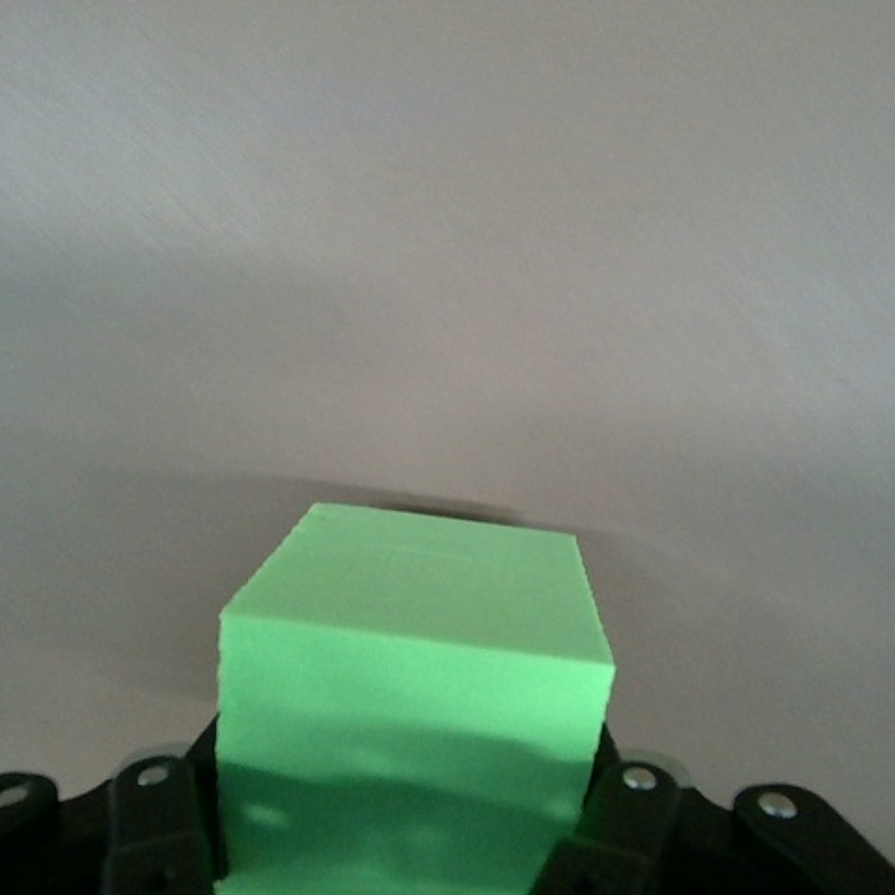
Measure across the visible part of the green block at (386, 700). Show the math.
Actual size ≈ 5.8 cm
Endpoints: (220, 700), (606, 700)
Apparent size = 606 - 220 = 386 px
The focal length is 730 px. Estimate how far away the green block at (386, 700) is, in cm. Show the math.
Depth = focal length * actual size / apparent size = 730 * 5.8 / 386 = 11.0 cm
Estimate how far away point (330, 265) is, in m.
0.177
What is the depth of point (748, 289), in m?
0.175
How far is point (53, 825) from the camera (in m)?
0.106
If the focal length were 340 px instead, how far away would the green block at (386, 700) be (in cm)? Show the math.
Depth = focal length * actual size / apparent size = 340 * 5.8 / 386 = 5.1 cm
